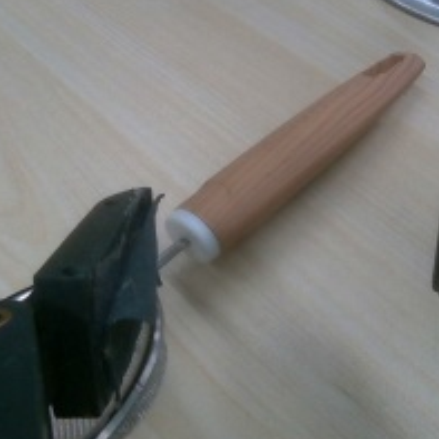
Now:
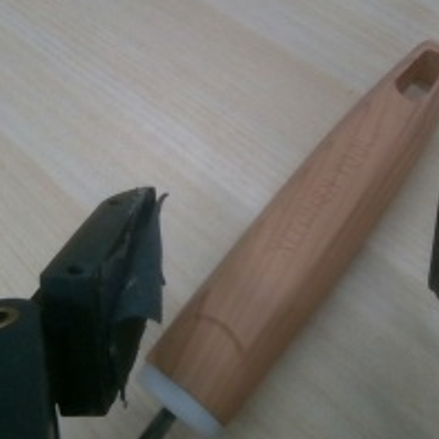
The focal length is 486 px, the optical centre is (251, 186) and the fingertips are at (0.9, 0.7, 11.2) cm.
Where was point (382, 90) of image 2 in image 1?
[357, 81]
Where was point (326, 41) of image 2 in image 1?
[324, 51]
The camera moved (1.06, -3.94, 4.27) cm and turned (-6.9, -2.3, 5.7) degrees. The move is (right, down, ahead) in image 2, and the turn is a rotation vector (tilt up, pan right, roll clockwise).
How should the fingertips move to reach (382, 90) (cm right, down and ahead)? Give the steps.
Same point in image 1: (357, 81)
Lens distortion: small
Without the rotation = (357, 81) rotated by (6.9, 2.3, -5.7) degrees = (367, 5)
Shift in y = 5 - 90 = -85 px
Pixels from centre = 5 - 186 = -181 px
Depth = (focal length * move down - pixels from centre * move ahead) / shift = (486 * (-3.94) - (-181) * 4.27) / (-85) = (-1914.84 - (-772.87)) / (-85) = -1141.97 / (-85) = 13.4 cm
Right of the camera = (x - centre x) * depth / focal length = (382 - 251) * 13.4 / 486 = 3.6 cm
Down from the camera = (y - centre y) * depth / focal length = (90 - 186) * 13.4 / 486 = -2.6 cm
Offset = (right, down, depth) - fingertips = (3.6, -2.6, 13.4) - (0.9, 0.7, 11.2) = (2.7, -3.3, 2.2) cm
Is that point where the fingertips would close? no
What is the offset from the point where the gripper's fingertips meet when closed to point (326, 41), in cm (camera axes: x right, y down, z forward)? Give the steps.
Same point in image 1: (324, 51)
Lens distortion: small
Without the rotation = (324, 51) rotated by (6.9, 2.3, -5.7) degrees = (330, -24)
Shift in y = -24 - 41 = -65 px
Pixels from centre = -24 - 186 = -210 px
Depth = (focal length * move down - pixels from centre * move ahead) / shift = (486 * (-3.94) - (-210) * 4.27) / (-65) = (-1914.84 - (-896.7)) / (-65) = -1018.14 / (-65) = 15.7 cm
Right of the camera = (x - centre x) * depth / focal length = (326 - 251) * 15.7 / 486 = 2.4 cm
Down from the camera = (y - centre y) * depth / focal length = (41 - 186) * 15.7 / 486 = -4.7 cm
Offset = (right, down, depth) - fingertips = (2.4, -4.7, 15.7) - (0.9, 0.7, 11.2) = (1.5, -5.4, 4.5) cm
Is that point where the fingertips would close? no
